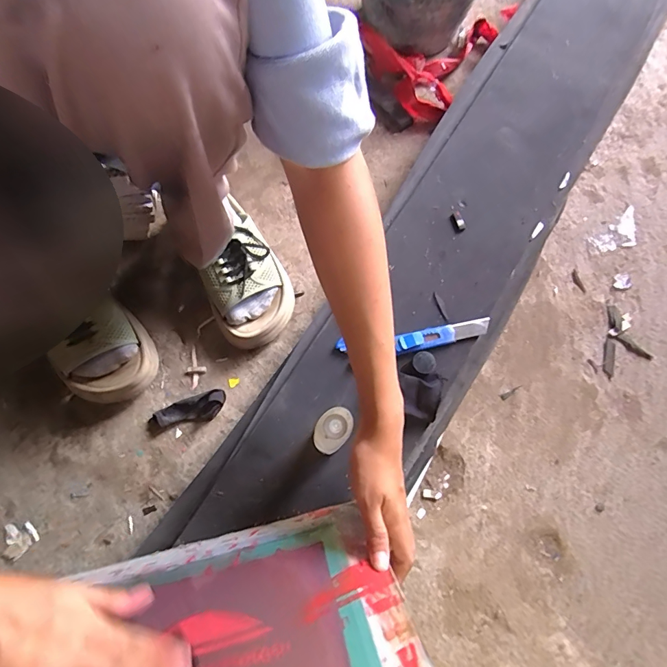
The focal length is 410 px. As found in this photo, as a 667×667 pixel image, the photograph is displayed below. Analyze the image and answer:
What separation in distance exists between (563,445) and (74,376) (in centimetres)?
58.5

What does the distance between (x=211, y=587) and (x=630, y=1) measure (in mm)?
962

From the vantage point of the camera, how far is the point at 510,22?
0.630m

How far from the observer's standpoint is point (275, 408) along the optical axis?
1.447 feet

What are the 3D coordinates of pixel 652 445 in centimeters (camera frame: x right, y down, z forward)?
(39.3, 13.7, 50.0)

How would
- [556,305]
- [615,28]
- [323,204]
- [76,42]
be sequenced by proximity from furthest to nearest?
[615,28] → [556,305] → [323,204] → [76,42]

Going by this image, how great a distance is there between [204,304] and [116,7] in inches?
15.69

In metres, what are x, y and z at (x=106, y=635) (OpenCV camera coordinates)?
(-0.152, 0.201, 0.271)

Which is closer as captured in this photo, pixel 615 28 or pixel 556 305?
pixel 556 305

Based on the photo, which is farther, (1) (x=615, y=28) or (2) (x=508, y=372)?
(1) (x=615, y=28)

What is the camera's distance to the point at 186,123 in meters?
0.217

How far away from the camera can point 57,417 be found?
1.602 feet

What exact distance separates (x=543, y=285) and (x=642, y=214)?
196mm

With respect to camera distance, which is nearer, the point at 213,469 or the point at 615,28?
the point at 213,469

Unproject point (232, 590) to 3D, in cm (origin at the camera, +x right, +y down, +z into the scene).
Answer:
(-7.9, 20.1, 31.7)

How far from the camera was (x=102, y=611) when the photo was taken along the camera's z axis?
28.5 centimetres

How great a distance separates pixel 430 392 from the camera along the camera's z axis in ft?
1.407

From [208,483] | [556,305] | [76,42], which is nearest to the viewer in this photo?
[76,42]

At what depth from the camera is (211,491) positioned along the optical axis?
0.414m

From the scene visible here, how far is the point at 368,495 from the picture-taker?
1.047ft

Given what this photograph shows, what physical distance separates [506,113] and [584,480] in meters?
0.495

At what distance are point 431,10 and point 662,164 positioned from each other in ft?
1.373

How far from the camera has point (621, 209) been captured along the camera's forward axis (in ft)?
1.941
